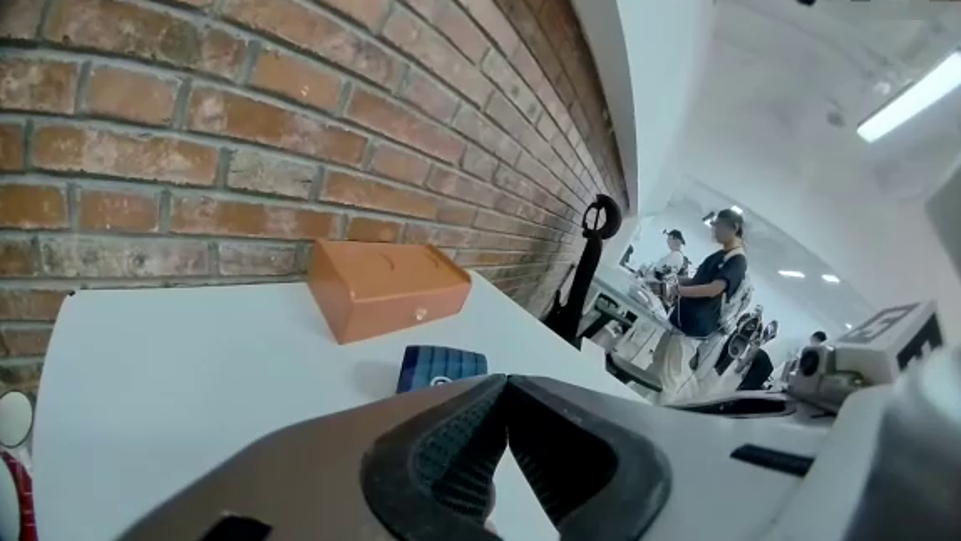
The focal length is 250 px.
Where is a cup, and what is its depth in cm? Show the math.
Location: (439, 369)
Endpoints: (400, 369), (486, 369)
Size in pixels = 486 - 400 = 86 px
Actual size: about 9.1 cm
Depth = focal length * actual size / size in pixels = 250 * 9.1 / 86 = 26.5 cm
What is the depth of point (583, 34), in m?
0.511
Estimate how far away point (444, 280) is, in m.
0.430
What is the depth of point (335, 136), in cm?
27.9
